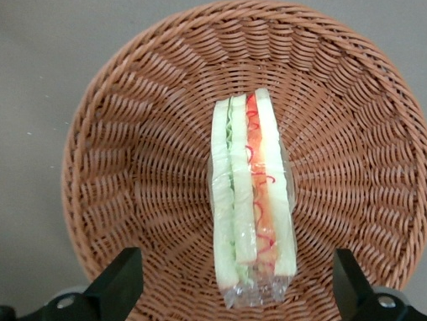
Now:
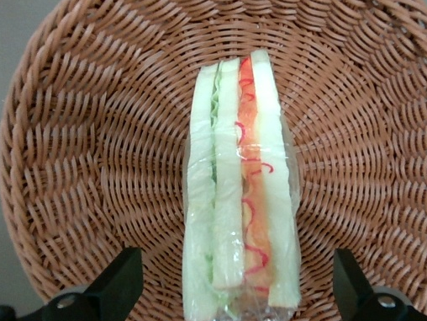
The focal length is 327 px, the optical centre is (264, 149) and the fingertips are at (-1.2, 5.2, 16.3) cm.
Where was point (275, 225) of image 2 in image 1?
[278, 219]
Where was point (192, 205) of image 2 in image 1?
[217, 207]
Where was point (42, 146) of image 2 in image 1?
[94, 165]
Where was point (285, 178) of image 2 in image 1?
[283, 186]
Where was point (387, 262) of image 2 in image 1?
[367, 252]
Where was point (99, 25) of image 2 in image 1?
[139, 73]
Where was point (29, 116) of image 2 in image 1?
[86, 143]
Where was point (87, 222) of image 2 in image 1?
[125, 226]
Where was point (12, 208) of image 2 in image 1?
[71, 214]
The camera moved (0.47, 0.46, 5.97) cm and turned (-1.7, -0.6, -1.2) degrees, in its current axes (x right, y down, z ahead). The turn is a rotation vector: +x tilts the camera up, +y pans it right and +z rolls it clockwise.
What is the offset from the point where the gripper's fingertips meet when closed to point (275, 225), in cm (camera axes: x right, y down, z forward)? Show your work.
Match in image 1: (278, 219)
Lens distortion: small
With the camera's turn undone = (278, 219) rotated by (1.7, 0.6, 1.2) degrees = (280, 209)
Disparity in y = 209 − 225 = -16 px
Pixels from centre = 209 − 149 = 60 px
Depth = (focal length × move down − pixels from centre × move ahead) ÷ disparity = (327 × 0.46 − 60 × 5.97) ÷ (-16) = (150.42 − 358.2) ÷ (-16) = -207.78 ÷ (-16) = 13.0 cm
Right of the camera = (x − centre x) × depth ÷ focal length = (275 − 264) × 13.0 ÷ 327 = 0.4 cm
Down from the camera = (y − centre y) × depth ÷ focal length = (225 − 149) × 13.0 ÷ 327 = 3.0 cm
Offset = (right, down, depth) − fingertips = (0.4, 3.0, 13.0) − (-1.2, 5.2, 16.3) = (1.6, -2.2, -3.3) cm
Between the fingers? no
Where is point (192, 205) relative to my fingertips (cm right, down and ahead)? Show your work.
Match in image 1: (217, 207)
Lens distortion: small
With the camera's turn undone = (217, 207) rotated by (1.7, 0.6, 1.2) degrees = (220, 196)
Disparity in x = 220 − 192 = 28 px
Pixels from centre = 220 − 264 = -44 px
Depth = (focal length × move right − pixels from centre × move ahead) ÷ disparity = (327 × 0.47 − (-44) × 5.97) ÷ 28 = (153.69 − (-262.68)) ÷ 28 = 416.37 ÷ 28 = 14.9 cm
Right of the camera = (x − centre x) × depth ÷ focal length = (192 − 264) × 14.9 ÷ 327 = -3.3 cm
Down from the camera = (y − centre y) × depth ÷ focal length = (205 − 149) × 14.9 ÷ 327 = 2.6 cm
Offset = (right, down, depth) − fingertips = (-3.3, 2.6, 14.9) − (-1.2, 5.2, 16.3) = (-2.1, -2.6, -1.4) cm
Between the fingers? no
